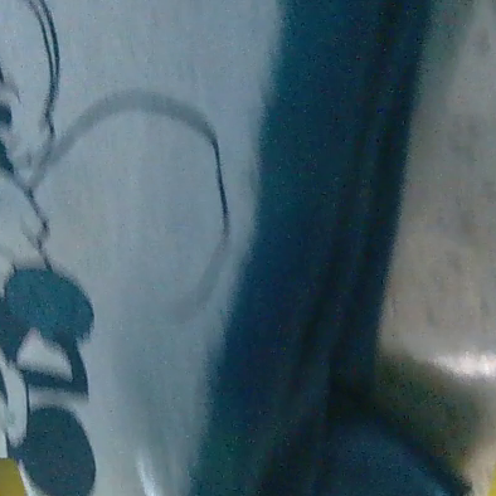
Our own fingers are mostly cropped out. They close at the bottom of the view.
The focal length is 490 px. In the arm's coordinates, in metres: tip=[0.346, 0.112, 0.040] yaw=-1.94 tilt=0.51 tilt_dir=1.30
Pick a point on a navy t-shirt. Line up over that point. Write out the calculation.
Navy t-shirt: at (95, 244)
Where the gripper would land: (315, 391)
Error right in the image ~ -0.039 m
Error up in the image ~ 0.039 m
Image right, in the arm's axes = (cos(yaw), sin(yaw)) = (cos(-1.94), sin(-1.94)) = (-0.361, -0.933)
Image up, in the arm's axes = (-sin(yaw), cos(yaw)) = (0.933, -0.361)
Move = error right * image right + error up * image up = -0.039 * (-0.361, -0.933) + 0.039 * (0.933, -0.361) = (0.050, 0.022) m
Goal = tip + move = (0.346, 0.112) + (0.050, 0.022) = (0.396, 0.134) m
Length of the move = sqrt(0.050**2 + 0.022**2) = 0.055 m
Lined up already (within 0.02 m)? 0.055 >= 0.02, so no
